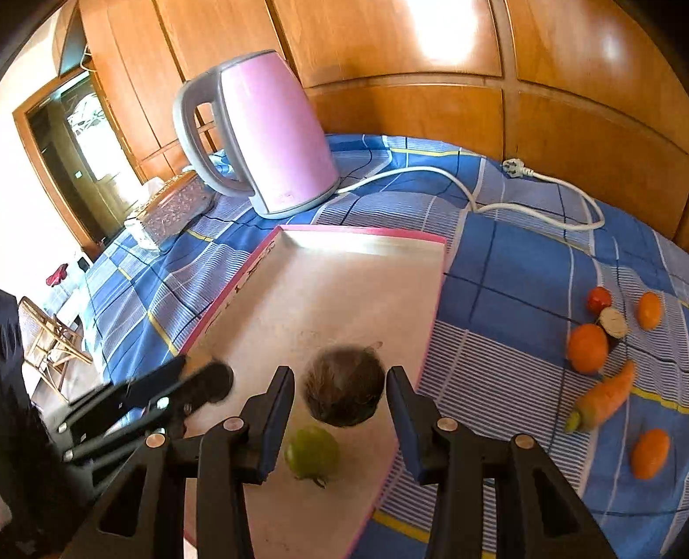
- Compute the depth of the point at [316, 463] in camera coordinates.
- The depth is 5 in.
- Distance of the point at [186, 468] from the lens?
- I'd estimate 2 in.
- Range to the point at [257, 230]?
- Roughly 14 in.
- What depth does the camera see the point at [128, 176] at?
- 99 in.
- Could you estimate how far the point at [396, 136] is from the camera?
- About 17 in from the camera.
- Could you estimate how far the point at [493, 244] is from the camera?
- About 9 in.
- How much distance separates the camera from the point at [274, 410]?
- 3 in from the camera.
